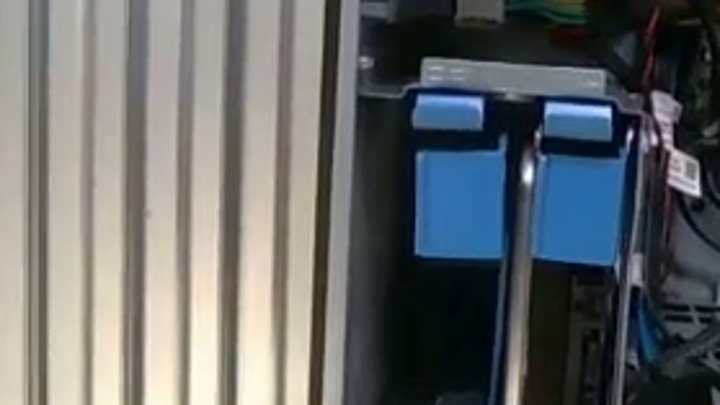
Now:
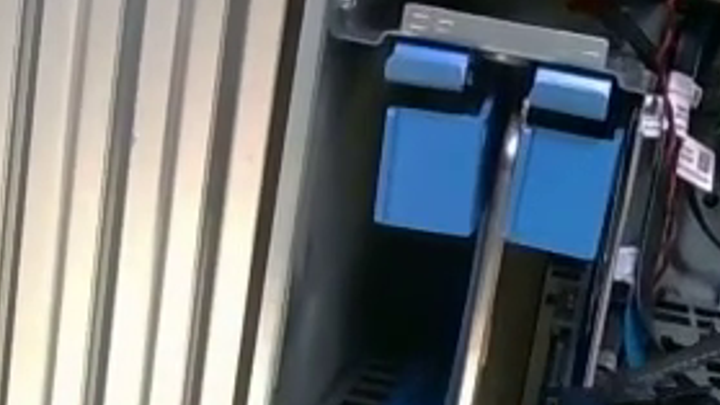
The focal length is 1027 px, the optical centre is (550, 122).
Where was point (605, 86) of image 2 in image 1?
[607, 111]
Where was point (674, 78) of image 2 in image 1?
[656, 97]
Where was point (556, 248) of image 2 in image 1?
[578, 259]
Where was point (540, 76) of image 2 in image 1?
[549, 108]
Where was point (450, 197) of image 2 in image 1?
[481, 225]
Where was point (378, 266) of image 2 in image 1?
[402, 302]
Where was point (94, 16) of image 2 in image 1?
[99, 100]
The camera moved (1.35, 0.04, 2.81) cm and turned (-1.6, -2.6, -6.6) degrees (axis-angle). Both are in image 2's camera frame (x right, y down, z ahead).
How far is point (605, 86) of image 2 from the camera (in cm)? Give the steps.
Same point in image 1: (607, 111)
Lens distortion: small
With the camera's turn undone = (607, 111) rotated by (1.6, 2.6, 6.6) degrees = (656, 92)
Parallax in x = 656 − 605 = 51 px
Pixels from centre = 656 − 550 = 106 px
Depth = (focal length × move right − pixels from centre × move ahead) ÷ parallax = (1027 × 1.35 − 106 × 2.81) ÷ 51 = (1386.45 − 297.86) ÷ 51 = 1088.59 ÷ 51 = 21.3 cm
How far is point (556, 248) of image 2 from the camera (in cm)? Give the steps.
Same point in image 1: (578, 259)
Lens distortion: small
With the camera's turn undone = (578, 259) rotated by (1.6, 2.6, 6.6) degrees = (610, 235)
Parallax in x = 610 − 556 = 54 px
Pixels from centre = 610 − 550 = 60 px
Depth = (focal length × move right − pixels from centre × move ahead) ÷ parallax = (1027 × 1.35 − 60 × 2.81) ÷ 54 = (1386.45 − 168.6) ÷ 54 = 1217.85 ÷ 54 = 22.6 cm
